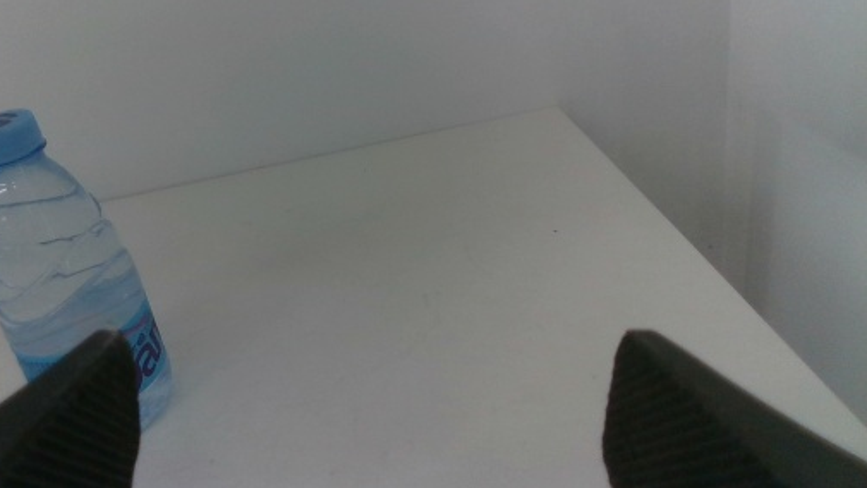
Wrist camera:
Operator: Left or right of the claw is the bottle?
1. left 2. right
Robot: 1. left
Operator: Going 10 centimetres along the direction the fingers point: short of the bottle still?
1. Yes 2. No
Robot: 1. Yes
